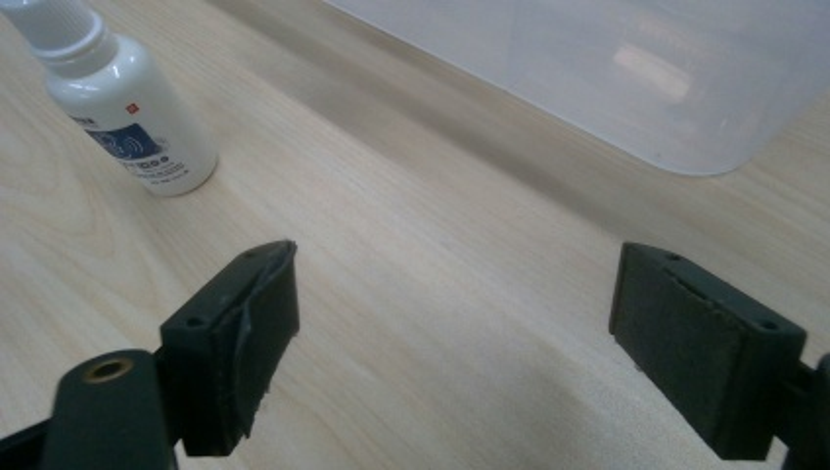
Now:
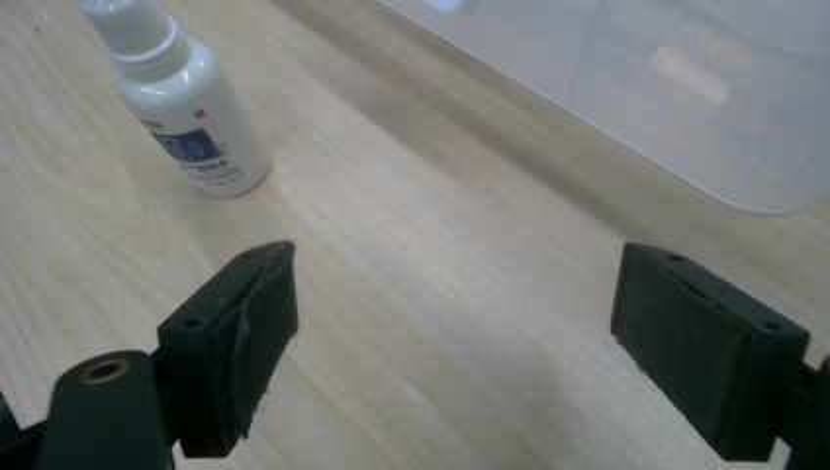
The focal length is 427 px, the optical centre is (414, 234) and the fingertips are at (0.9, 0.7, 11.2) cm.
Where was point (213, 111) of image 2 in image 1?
[146, 105]
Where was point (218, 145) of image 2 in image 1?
[156, 141]
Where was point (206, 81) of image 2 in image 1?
[137, 75]
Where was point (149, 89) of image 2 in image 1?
[78, 84]
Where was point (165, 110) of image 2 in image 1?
[96, 106]
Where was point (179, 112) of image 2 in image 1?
[110, 107]
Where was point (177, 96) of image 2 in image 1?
[107, 91]
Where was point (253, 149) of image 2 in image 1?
[196, 145]
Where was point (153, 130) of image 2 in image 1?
[87, 127]
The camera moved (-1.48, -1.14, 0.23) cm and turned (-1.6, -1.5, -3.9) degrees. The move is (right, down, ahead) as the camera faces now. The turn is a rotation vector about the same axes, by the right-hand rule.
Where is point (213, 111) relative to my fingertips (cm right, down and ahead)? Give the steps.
Match in image 1: (146, 105)
Lens distortion: small
With the camera's turn undone = (146, 105) rotated by (1.6, 1.5, 3.9) degrees = (169, 77)
Shift in x = 169 - 213 = -44 px
Pixels from centre = 169 - 414 = -245 px
Depth = (focal length · move right - pixels from centre · move ahead) / shift = (427 · (-1.48) - (-245) · 0.23) / (-44) = (-631.96 - (-56.35)) / (-44) = -575.61 / (-44) = 13.1 cm
Right of the camera = (x - centre x) · depth / focal length = (213 - 414) · 13.1 / 427 = -6.2 cm
Down from the camera = (y - centre y) · depth / focal length = (111 - 234) · 13.1 / 427 = -3.8 cm
Offset = (right, down, depth) - fingertips = (-6.2, -3.8, 13.1) - (0.9, 0.7, 11.2) = (-7.1, -4.5, 1.9) cm
Between the fingers? no
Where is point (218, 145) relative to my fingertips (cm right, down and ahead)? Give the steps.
Match in image 1: (156, 141)
Lens distortion: small
With the camera's turn undone = (156, 141) rotated by (1.6, 1.5, 3.9) degrees = (177, 113)
Shift in x = 177 - 218 = -41 px
Pixels from centre = 177 - 414 = -237 px
Depth = (focal length · move right - pixels from centre · move ahead) / shift = (427 · (-1.48) - (-237) · 0.23) / (-41) = (-631.96 - (-54.51)) / (-41) = -577.45 / (-41) = 14.1 cm
Right of the camera = (x - centre x) · depth / focal length = (218 - 414) · 14.1 / 427 = -6.5 cm
Down from the camera = (y - centre y) · depth / focal length = (145 - 234) · 14.1 / 427 = -2.9 cm
Offset = (right, down, depth) - fingertips = (-6.5, -2.9, 14.1) - (0.9, 0.7, 11.2) = (-7.4, -3.6, 2.9) cm
Between the fingers? no
